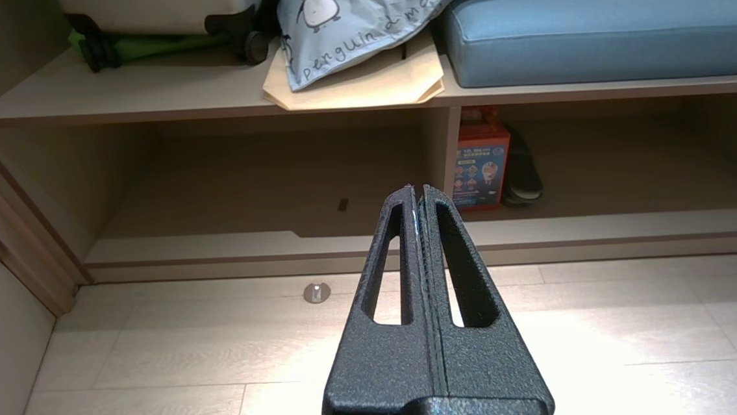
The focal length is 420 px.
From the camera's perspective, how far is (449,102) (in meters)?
0.683

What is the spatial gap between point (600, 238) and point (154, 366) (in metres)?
0.950

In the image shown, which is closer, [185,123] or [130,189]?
[130,189]

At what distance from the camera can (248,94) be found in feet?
2.350

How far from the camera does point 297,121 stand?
121.9 cm

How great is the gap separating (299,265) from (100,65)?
0.544m

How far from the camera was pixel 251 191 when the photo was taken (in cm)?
107.4

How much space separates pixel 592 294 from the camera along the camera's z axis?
877 mm

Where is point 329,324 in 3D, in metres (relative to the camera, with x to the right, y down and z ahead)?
(-0.079, 0.239, 0.869)

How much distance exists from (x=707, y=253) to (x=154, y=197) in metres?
1.315

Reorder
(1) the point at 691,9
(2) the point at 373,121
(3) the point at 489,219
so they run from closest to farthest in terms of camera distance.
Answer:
(1) the point at 691,9 < (3) the point at 489,219 < (2) the point at 373,121

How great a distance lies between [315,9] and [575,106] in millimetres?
822

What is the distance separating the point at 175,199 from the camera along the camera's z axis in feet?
3.517

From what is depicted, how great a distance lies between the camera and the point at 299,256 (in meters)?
0.921

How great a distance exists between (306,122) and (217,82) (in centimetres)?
47.6

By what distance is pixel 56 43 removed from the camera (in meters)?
0.889

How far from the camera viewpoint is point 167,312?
3.001ft

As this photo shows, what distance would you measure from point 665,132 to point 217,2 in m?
1.155

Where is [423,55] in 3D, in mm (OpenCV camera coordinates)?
(96, -265, 742)

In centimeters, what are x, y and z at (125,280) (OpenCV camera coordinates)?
(-55.0, 16.5, 96.9)

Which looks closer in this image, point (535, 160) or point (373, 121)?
point (535, 160)

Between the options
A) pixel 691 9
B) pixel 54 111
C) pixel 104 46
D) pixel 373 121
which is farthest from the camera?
pixel 373 121

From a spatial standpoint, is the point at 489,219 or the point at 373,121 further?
the point at 373,121
